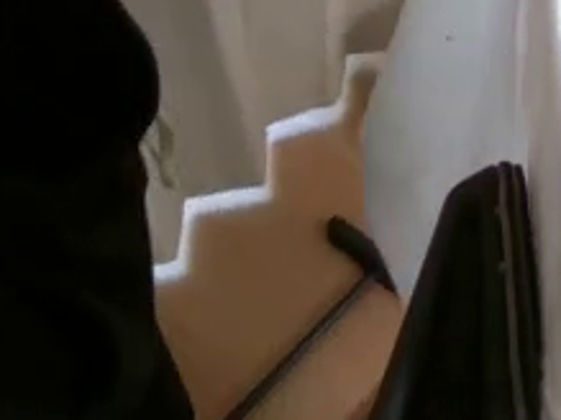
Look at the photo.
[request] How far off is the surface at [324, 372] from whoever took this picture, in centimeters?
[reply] Approximately 131.8 cm
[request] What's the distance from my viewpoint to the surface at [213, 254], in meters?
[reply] Approximately 1.452 m
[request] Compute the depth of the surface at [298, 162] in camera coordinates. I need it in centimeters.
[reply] Approximately 152.1 cm
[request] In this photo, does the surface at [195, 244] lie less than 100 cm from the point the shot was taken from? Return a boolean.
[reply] False
